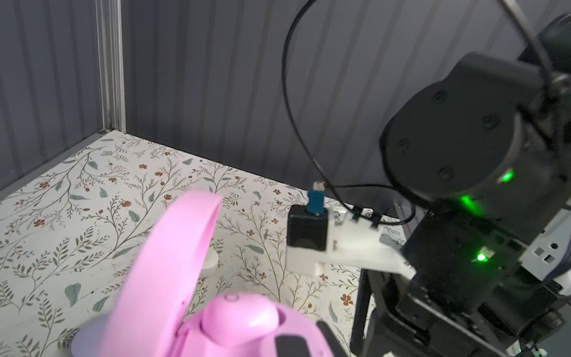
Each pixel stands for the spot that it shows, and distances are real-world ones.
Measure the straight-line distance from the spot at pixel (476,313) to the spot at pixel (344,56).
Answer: About 49.0 centimeters, straight-line.
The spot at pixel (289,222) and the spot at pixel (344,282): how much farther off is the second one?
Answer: Around 27.2 centimeters, I think.
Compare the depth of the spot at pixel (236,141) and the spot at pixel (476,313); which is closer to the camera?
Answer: The spot at pixel (476,313) is in front.
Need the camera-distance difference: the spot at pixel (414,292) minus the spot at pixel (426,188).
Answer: 4.8 centimeters more distance.
